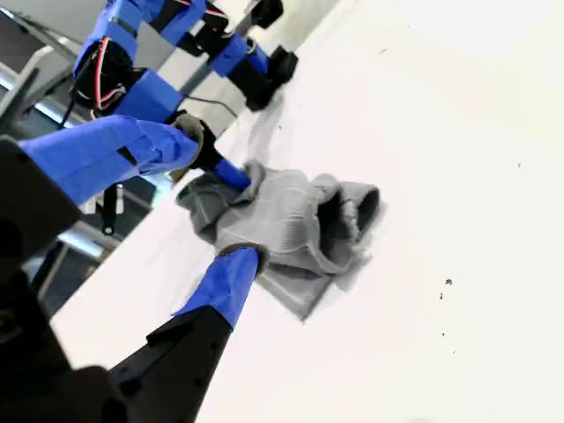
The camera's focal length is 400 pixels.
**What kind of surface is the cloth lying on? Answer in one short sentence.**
It is lying on a plain white surface.

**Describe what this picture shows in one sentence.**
Blue-covered gripper fingers are at a crumpled grey cloth on a white surface, with another blue and black robot arm in the background.

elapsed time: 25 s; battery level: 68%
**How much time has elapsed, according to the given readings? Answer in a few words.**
25 seconds

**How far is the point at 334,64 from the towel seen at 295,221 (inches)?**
Approx. 9.3 in.

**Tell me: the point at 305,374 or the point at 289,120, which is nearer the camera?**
The point at 305,374.

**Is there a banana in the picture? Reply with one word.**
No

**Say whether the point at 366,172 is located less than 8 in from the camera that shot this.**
No.

